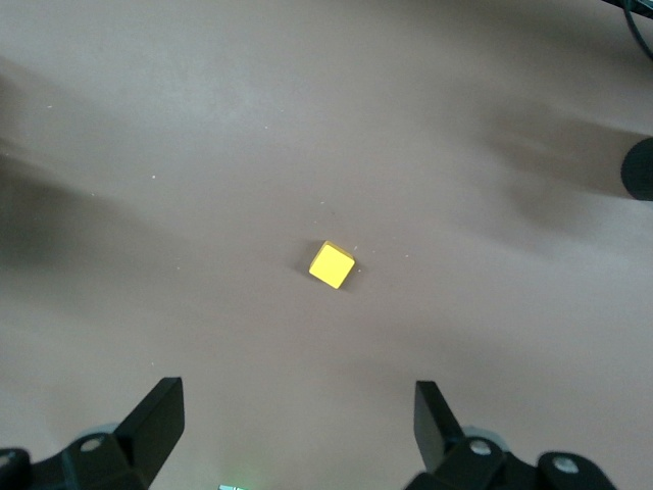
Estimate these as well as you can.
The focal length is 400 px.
What depth would a depth sensor at the camera report for the yellow block at (334,265)?
Depth: 57.8 cm.
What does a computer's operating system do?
It manages the computer's hardware and lets other programs run on it.
Camera distance of the spot at (241,241)?
The camera is 62.6 cm from the spot at (241,241).
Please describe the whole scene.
The camera looks down at a plain greyish surface with a small yellow block near the middle. Two black gripper fingers reach in from the bottom, one on each side. A dark rounded object and part of a cable show at the right edge, and soft shadows fall across the surface.
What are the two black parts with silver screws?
They are the fingers of the gripper.
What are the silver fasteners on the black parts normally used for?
They are normally used to hold parts together.
